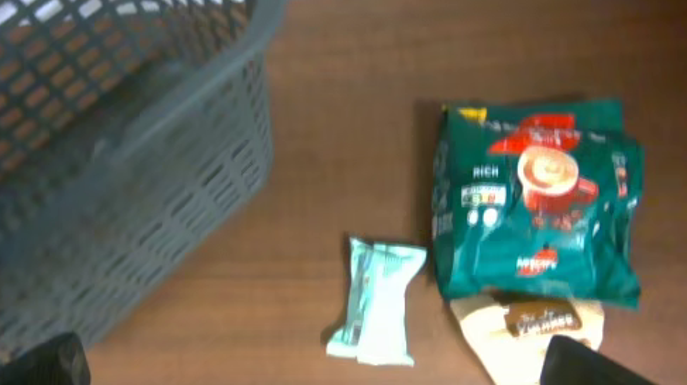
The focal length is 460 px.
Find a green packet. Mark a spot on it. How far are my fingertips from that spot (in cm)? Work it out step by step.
Where the fingertips would meet: pixel (315, 357), depth ~ 9.5 cm
Green packet: pixel (538, 188), depth ~ 44.2 cm
Forward = object depth - fingertip depth = 44.2 - 9.5 = 34.7 cm
Right of the fingertips ~ 21.5 cm
Down from the fingertips ~ -3.6 cm
Total distance = sqrt(forward**2 + right**2 + down**2) = sqrt(34.7**2 + 21.5**2 + (-3.6)**2) = 41.0 cm
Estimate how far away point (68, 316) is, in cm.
37.5
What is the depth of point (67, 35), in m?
0.496
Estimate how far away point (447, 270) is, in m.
0.457
